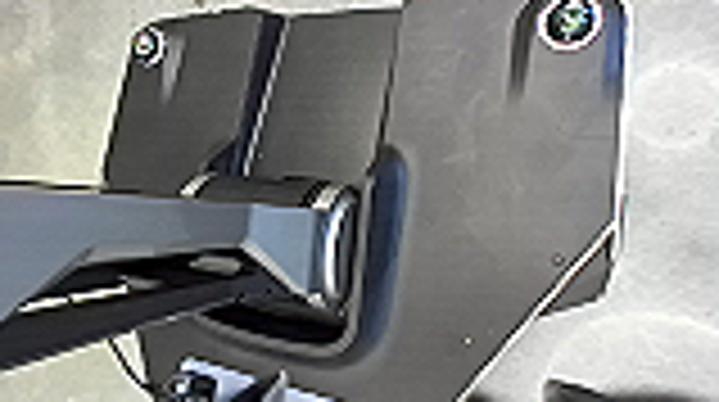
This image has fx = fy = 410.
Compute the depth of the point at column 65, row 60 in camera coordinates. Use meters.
1.024 meters

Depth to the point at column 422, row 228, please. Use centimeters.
40.5 centimeters

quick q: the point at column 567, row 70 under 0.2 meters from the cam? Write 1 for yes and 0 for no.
0

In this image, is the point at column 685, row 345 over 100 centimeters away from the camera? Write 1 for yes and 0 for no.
0

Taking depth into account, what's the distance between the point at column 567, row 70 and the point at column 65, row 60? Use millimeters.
1151 millimeters

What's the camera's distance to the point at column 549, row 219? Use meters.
0.377 meters

